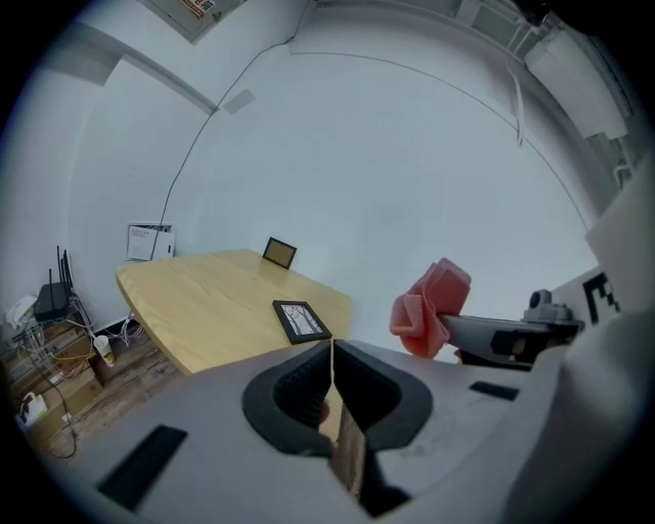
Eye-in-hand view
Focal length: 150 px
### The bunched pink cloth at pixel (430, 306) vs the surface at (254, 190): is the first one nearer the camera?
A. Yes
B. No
A

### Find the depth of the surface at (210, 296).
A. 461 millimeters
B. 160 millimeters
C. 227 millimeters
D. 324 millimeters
D

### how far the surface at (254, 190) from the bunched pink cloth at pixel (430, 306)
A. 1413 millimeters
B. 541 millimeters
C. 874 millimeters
C

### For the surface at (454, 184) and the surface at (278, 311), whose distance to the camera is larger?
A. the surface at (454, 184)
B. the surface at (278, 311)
A

